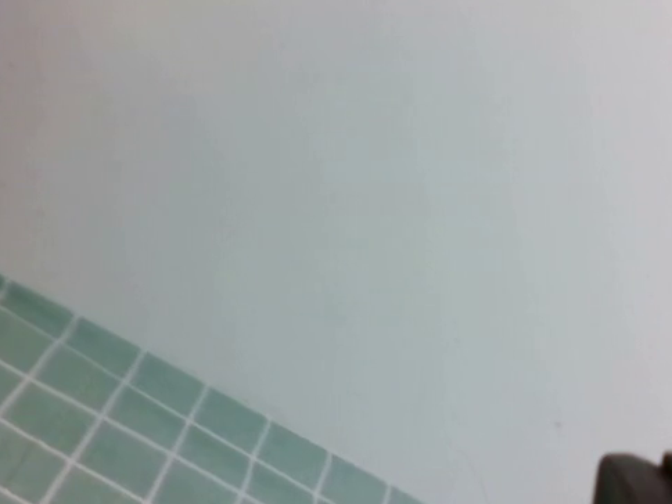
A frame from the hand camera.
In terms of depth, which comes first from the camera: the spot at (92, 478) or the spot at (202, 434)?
spot at (92, 478)
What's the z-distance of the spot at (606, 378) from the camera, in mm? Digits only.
517
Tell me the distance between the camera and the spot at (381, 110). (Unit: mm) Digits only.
456
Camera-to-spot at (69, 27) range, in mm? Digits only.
466
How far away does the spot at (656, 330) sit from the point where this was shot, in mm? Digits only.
493
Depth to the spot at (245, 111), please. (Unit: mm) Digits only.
471
